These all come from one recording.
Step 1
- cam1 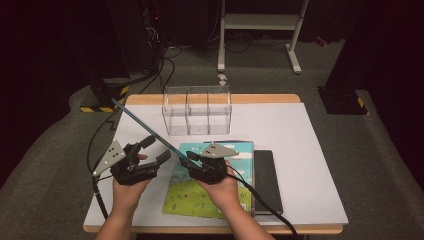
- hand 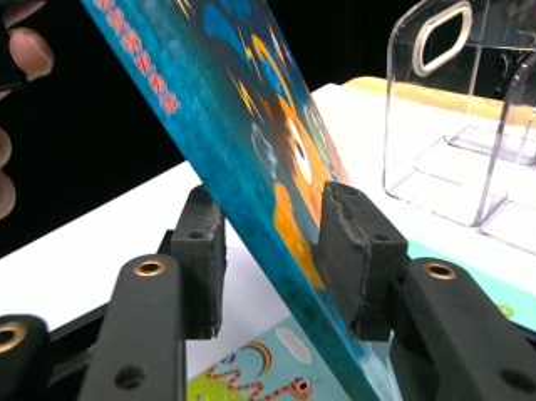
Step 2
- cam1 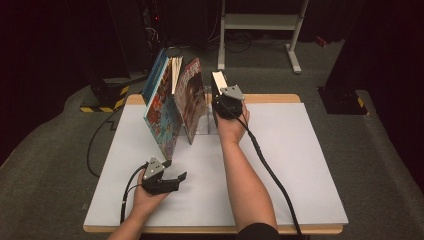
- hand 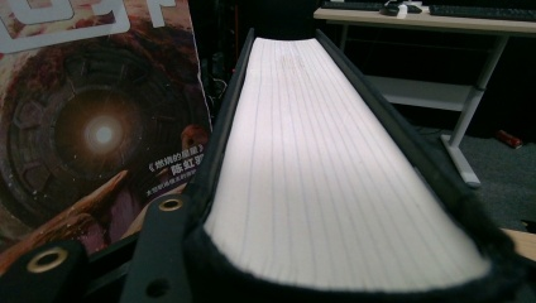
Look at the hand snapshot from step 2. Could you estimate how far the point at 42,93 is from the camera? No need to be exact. It's 5 inches away.
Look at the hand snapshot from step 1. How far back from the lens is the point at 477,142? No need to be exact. Maybe 14 inches.
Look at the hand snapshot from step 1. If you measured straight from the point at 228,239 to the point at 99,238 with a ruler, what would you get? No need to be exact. Around 5 inches.
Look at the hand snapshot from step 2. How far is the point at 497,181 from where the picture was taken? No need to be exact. That's 58 inches.
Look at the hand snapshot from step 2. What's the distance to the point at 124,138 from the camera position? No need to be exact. 6 inches from the camera.
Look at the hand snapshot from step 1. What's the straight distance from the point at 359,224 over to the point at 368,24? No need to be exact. Looks like 57 inches.
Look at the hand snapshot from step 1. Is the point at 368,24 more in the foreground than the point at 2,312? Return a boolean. false
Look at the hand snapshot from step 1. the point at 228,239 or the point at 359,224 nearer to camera The point at 359,224 is closer to the camera.
